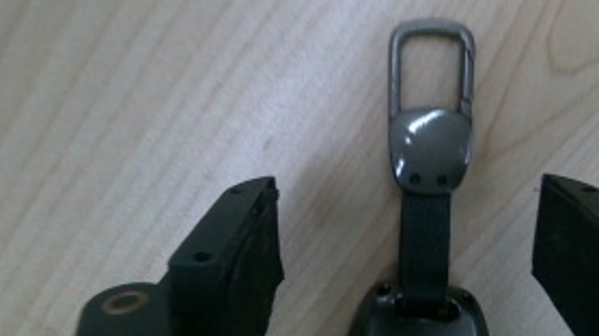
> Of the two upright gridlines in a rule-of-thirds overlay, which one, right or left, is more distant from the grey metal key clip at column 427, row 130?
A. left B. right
A
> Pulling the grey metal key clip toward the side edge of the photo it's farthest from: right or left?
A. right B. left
B
